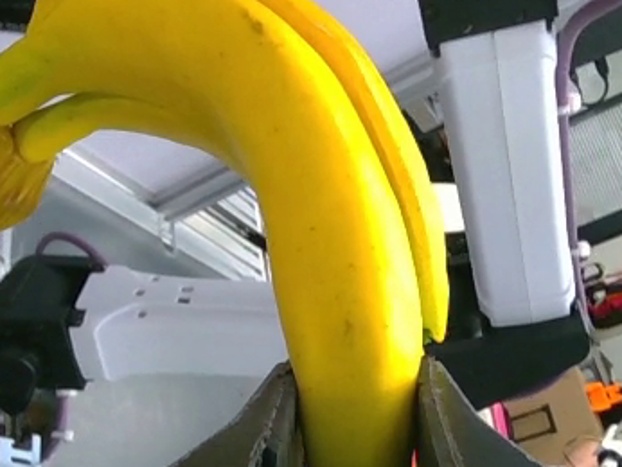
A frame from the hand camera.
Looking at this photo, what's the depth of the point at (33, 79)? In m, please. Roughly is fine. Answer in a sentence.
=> The range from the camera to the point at (33, 79) is 0.18 m.
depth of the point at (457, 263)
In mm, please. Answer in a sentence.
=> The point at (457, 263) sits 465 mm from the camera.
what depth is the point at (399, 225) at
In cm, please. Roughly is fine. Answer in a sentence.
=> Relative to the camera, the point at (399, 225) sits at a depth of 13 cm.
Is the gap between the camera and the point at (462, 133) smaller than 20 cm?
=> No
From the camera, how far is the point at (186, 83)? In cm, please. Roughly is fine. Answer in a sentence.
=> The distance from the camera to the point at (186, 83) is 14 cm.
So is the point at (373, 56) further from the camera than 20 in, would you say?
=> Yes
